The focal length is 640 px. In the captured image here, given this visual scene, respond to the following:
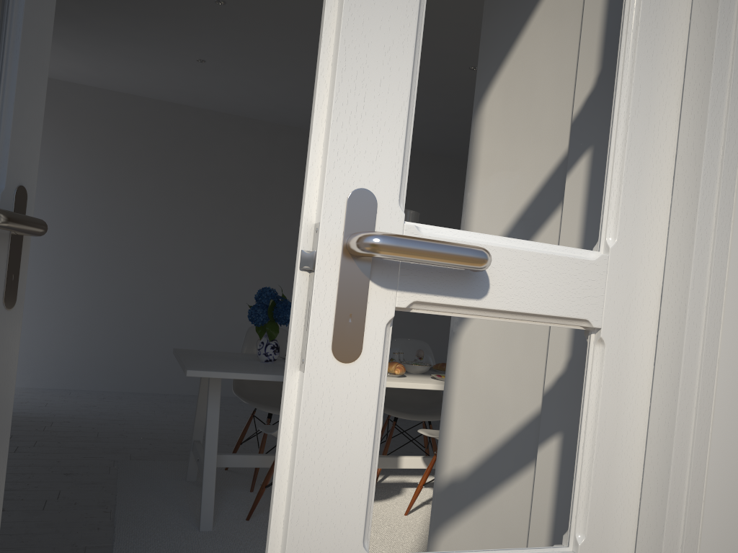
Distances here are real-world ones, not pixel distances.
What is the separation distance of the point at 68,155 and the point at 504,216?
190 inches

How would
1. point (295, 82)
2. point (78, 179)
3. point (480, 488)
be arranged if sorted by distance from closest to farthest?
point (480, 488) < point (295, 82) < point (78, 179)

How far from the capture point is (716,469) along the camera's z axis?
3.11ft

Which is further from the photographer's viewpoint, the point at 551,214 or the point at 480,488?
the point at 480,488

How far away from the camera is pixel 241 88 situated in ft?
16.5

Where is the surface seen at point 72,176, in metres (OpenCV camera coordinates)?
(-2.49, -1.05, 5.37)

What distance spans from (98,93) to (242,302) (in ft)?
7.08

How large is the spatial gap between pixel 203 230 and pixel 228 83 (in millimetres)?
1380

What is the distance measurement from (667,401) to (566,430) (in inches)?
12.9

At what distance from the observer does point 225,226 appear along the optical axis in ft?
19.1

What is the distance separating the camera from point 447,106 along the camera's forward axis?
4.94 metres

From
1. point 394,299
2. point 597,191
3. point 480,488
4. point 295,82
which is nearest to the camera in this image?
point 394,299

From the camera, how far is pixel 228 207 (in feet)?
19.1

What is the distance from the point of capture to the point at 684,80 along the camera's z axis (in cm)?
97

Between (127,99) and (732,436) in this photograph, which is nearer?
(732,436)

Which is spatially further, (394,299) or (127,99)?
(127,99)

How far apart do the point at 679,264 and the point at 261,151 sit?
535 cm

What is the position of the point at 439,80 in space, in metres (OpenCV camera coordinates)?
(0.48, -1.53, 4.40)

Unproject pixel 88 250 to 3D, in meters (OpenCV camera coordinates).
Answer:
(-2.39, -0.43, 5.43)

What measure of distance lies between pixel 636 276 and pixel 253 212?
5229 millimetres

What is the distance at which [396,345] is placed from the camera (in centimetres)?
392

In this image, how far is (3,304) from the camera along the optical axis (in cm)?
110

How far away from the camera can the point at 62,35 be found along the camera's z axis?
4306 mm
